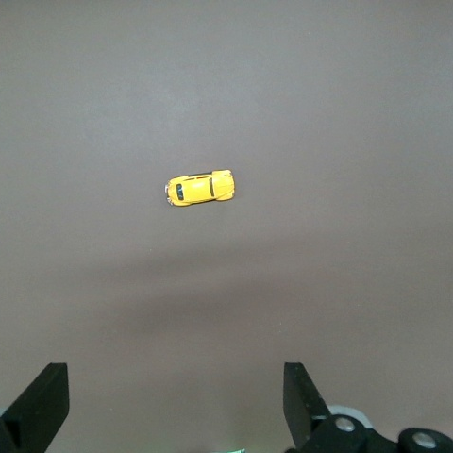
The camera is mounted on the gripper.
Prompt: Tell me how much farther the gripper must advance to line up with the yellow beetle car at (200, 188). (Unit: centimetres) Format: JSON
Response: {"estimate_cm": 41.3}

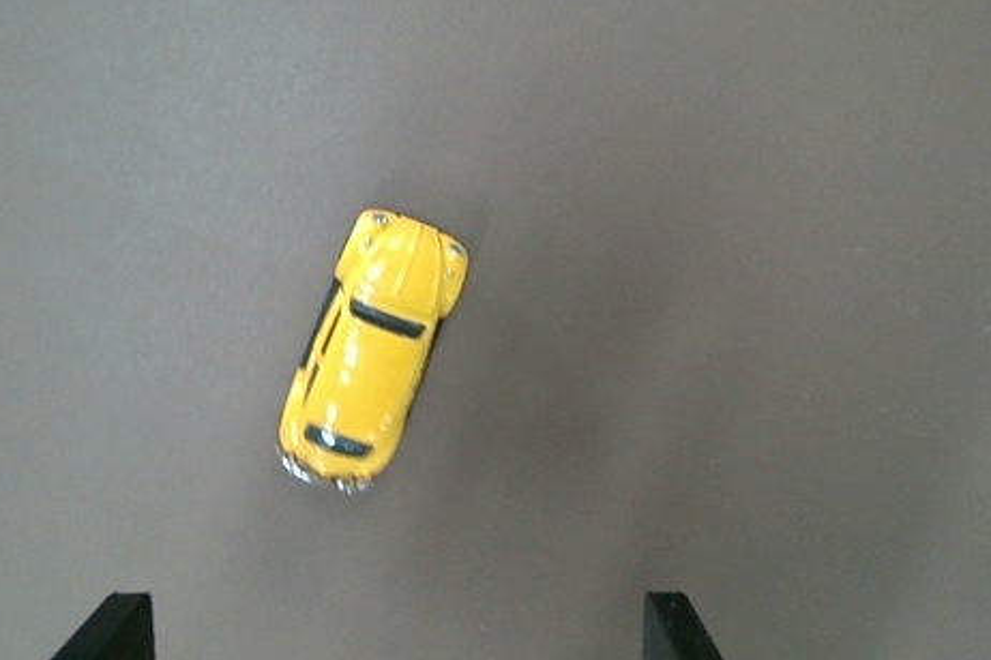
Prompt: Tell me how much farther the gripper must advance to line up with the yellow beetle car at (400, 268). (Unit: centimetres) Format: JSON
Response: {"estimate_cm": 15.3}

